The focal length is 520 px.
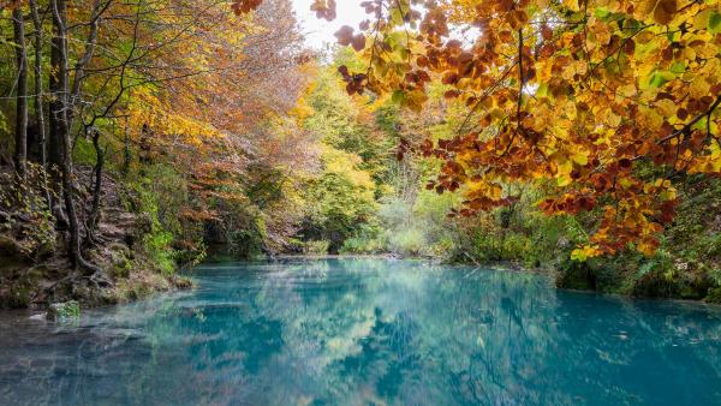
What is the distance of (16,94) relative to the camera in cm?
686

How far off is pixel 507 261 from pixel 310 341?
1168cm

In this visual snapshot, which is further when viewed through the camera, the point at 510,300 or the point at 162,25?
the point at 510,300

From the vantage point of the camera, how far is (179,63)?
25.0 feet

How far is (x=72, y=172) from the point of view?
743 centimetres

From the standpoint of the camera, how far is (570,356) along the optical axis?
5.32 metres

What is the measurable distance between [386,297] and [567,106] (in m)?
8.11

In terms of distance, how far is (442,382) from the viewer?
436 centimetres

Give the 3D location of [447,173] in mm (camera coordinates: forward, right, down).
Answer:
(2252, 377, -127)

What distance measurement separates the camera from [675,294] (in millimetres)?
7930

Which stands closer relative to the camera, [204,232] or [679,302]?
[679,302]

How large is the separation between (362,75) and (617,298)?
8.32m

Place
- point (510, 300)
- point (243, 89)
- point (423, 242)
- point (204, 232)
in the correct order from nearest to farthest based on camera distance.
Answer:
1. point (510, 300)
2. point (243, 89)
3. point (204, 232)
4. point (423, 242)

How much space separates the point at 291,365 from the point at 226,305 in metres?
3.49

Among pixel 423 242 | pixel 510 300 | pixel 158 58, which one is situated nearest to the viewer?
pixel 158 58

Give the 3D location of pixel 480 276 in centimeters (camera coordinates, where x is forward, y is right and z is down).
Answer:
(1322, 304, 188)

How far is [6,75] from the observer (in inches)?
289

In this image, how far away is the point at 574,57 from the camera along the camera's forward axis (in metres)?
1.78

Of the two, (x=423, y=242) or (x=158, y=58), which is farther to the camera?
(x=423, y=242)

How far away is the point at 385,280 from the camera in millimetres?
12805

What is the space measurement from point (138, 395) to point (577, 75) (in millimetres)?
3292

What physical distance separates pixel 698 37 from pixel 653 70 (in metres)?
0.15

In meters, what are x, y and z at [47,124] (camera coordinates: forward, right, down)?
(7.88, -4.74, -1.19)
